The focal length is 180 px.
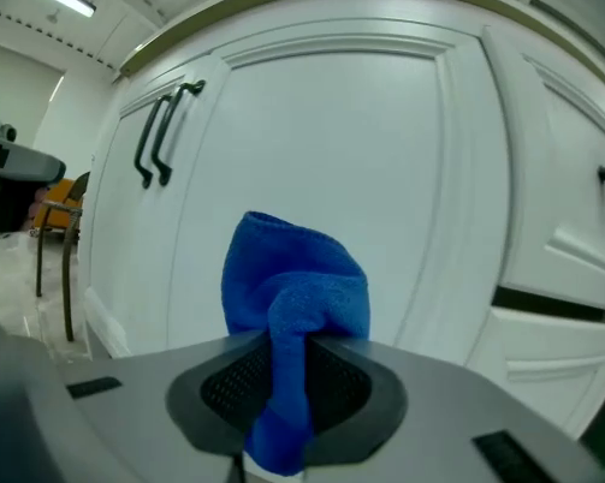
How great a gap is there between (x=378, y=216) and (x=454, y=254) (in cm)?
5.0

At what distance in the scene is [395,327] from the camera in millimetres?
99

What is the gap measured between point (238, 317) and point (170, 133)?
0.670 feet

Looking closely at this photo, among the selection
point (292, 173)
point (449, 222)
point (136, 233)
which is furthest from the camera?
point (136, 233)

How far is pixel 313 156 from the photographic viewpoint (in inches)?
4.50

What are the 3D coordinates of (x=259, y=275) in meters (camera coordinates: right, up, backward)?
(-0.027, -0.022, -0.112)

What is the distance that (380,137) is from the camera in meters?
0.10

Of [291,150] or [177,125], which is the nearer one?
[291,150]

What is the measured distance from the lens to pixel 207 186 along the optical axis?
137 millimetres

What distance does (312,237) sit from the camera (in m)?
0.11

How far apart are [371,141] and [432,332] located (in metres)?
0.12

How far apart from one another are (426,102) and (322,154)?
84 millimetres

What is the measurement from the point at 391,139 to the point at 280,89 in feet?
0.32

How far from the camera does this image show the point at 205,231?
0.14m

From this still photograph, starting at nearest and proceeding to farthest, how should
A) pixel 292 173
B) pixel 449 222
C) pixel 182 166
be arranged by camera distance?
pixel 449 222
pixel 292 173
pixel 182 166

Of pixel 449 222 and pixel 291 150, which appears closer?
pixel 449 222

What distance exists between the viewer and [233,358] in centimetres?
6.5

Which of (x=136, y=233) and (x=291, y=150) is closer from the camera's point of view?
(x=291, y=150)

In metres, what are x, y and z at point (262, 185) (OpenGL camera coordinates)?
(-0.028, 0.040, -0.124)

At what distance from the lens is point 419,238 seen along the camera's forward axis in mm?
97

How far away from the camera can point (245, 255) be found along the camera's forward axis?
11.0 cm

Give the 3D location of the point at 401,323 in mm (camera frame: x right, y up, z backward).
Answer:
(60, -49, -98)

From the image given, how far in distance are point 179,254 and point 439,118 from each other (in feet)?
0.75
